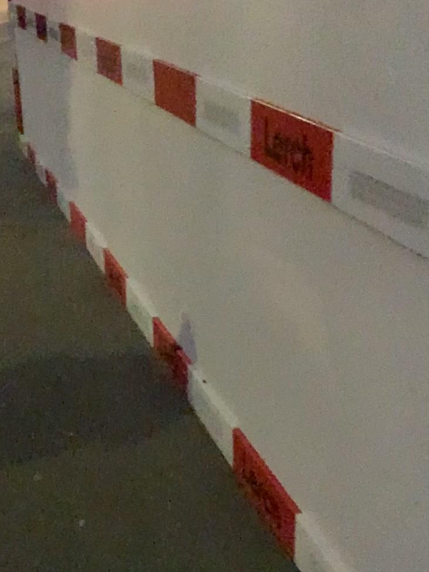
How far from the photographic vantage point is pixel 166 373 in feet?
11.2

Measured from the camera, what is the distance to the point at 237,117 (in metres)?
2.51

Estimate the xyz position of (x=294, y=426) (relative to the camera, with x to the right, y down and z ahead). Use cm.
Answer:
(20, 35, 234)

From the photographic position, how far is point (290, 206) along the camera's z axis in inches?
87.3

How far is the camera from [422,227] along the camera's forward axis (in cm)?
161

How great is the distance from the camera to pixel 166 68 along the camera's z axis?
315cm

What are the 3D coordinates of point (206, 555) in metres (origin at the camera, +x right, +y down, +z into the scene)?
(-0.02, 0.71, 2.44)

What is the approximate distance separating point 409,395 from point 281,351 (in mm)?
655

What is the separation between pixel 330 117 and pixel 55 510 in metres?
1.39

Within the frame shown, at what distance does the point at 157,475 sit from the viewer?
2.82 m

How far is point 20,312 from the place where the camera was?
416 cm

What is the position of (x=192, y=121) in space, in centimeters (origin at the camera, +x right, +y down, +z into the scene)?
(-7, -50, 291)

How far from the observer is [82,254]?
4.92 meters

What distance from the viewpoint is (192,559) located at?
2.42 m
